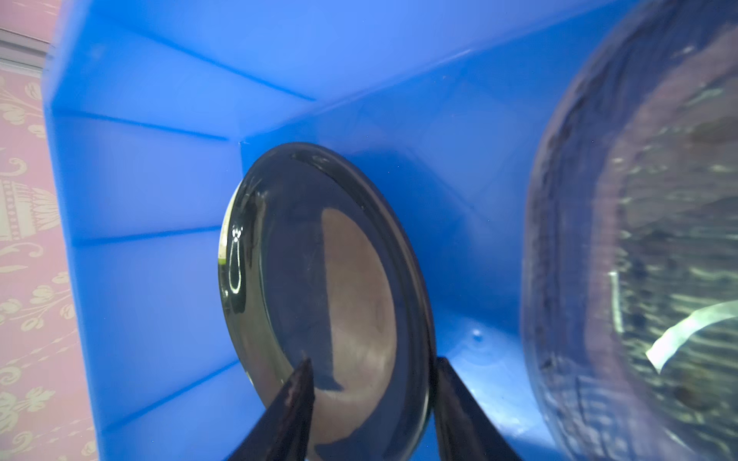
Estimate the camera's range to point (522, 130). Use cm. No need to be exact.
~9 centimetres
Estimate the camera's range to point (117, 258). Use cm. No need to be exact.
~14 centimetres
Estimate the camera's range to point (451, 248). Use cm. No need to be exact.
~11 centimetres
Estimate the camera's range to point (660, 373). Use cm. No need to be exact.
~7 centimetres
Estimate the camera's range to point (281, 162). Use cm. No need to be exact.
~13 centimetres
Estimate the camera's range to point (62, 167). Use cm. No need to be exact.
~13 centimetres
